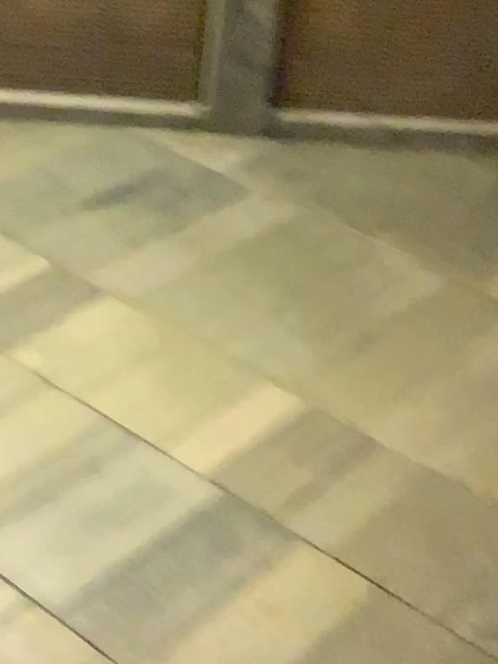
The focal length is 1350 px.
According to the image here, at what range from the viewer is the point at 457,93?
3.39 m

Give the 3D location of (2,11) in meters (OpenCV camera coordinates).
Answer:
(-0.60, -0.78, 3.23)

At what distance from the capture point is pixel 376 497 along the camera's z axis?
2273 millimetres

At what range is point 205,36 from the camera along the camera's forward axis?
328 centimetres

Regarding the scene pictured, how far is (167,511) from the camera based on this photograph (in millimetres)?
2182

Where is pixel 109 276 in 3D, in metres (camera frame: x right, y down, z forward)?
(-0.29, -0.11, 2.77)

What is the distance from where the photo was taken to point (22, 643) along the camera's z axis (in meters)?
1.90

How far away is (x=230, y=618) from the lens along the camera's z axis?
200 cm

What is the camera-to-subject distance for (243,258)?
289 cm

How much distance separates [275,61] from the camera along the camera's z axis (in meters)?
3.32

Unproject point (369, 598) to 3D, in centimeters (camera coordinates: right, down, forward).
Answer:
(18, 40, 207)

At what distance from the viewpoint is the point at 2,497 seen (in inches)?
85.0
